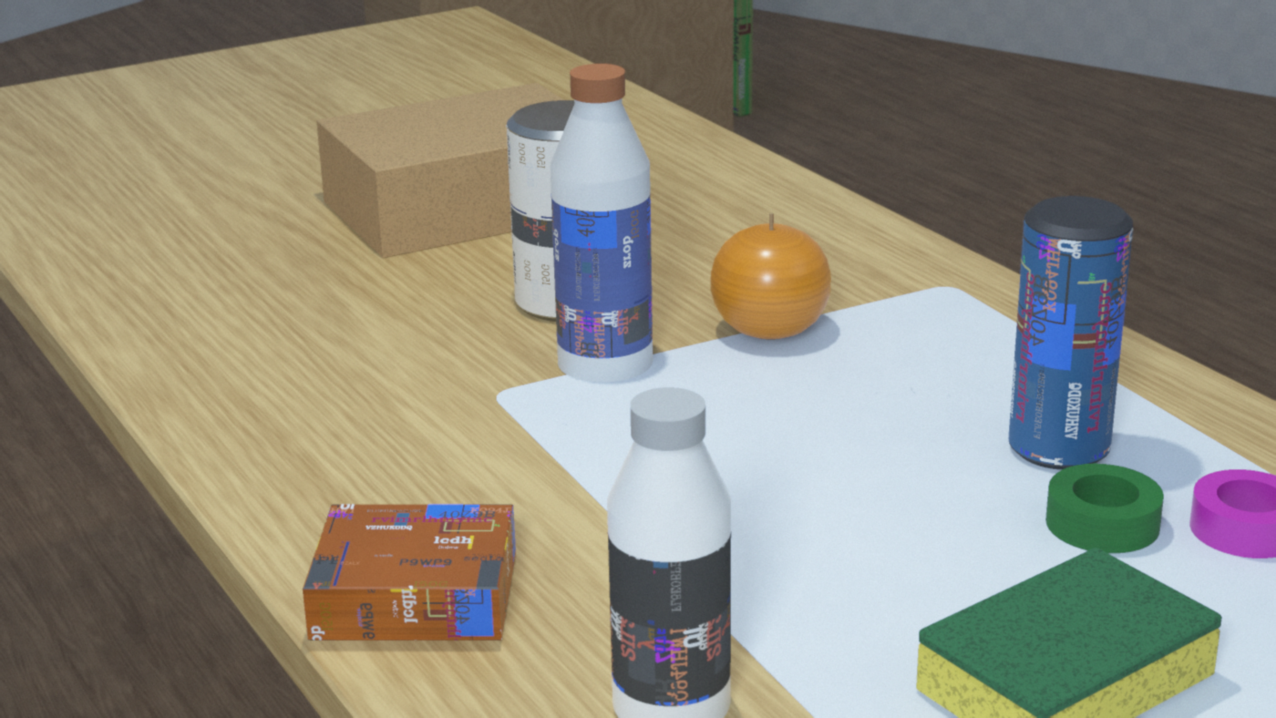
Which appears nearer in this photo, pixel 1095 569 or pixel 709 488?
pixel 709 488

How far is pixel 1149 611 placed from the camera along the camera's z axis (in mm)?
830

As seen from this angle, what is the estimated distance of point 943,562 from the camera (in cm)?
92.7

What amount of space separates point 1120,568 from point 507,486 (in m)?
0.316

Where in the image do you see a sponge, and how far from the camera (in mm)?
[1070,645], 808 mm

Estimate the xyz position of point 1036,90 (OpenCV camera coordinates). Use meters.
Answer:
(0.804, -0.541, 3.923)

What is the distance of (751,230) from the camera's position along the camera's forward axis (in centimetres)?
114.1

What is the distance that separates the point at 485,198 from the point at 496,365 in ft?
0.661

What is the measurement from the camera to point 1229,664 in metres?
0.847

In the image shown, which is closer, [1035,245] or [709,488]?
[709,488]

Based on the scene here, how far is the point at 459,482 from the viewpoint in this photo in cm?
100.7

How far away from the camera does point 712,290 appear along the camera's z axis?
114.6cm

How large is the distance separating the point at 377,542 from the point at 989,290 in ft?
1.584

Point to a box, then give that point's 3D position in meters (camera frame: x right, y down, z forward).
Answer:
(424, 169), at (-0.139, -0.124, 1.269)

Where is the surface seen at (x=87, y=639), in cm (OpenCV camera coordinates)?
(-62.2, 31.6, 219.6)

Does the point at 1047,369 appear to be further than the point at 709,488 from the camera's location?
Yes

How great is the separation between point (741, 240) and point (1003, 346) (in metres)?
0.167

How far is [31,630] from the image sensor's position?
2213mm

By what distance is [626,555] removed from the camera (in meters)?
0.779
